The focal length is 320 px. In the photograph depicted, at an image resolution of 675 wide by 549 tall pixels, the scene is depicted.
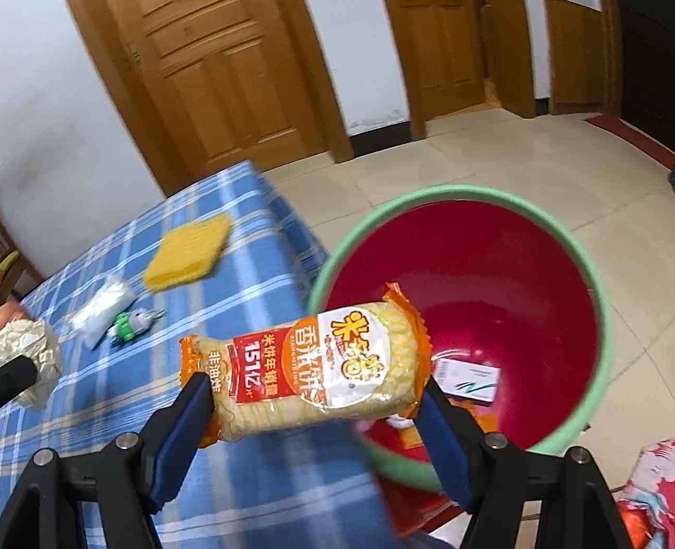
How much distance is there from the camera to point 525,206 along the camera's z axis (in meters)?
0.239

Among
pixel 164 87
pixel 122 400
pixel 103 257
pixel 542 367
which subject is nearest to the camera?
pixel 122 400

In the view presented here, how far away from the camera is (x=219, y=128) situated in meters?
1.520

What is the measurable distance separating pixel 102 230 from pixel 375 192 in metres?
1.456

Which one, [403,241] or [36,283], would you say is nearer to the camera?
[403,241]

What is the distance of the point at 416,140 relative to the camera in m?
1.622

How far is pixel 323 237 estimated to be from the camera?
3.941 ft

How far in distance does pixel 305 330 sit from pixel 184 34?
1.746 m

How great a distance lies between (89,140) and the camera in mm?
1106

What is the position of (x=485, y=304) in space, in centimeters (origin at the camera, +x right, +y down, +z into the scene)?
(18.1, 3.4, 36.1)

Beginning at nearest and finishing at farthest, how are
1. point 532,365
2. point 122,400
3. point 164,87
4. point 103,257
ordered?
point 122,400 → point 532,365 → point 103,257 → point 164,87

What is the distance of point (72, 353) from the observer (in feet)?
0.771

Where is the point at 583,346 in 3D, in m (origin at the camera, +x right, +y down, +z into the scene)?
(0.190, 0.050, 0.188)

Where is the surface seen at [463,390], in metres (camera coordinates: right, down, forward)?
(0.167, 0.148, 0.377)

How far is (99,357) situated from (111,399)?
56 millimetres

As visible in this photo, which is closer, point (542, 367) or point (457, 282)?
point (542, 367)

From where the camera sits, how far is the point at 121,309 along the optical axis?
24.9 centimetres

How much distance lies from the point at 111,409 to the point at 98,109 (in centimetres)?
153.6

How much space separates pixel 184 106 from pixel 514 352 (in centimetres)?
173.8

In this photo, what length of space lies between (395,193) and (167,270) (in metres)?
1.166

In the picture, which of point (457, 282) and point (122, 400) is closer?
point (122, 400)

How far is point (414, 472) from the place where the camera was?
0.148 metres

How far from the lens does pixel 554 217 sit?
3.263 ft
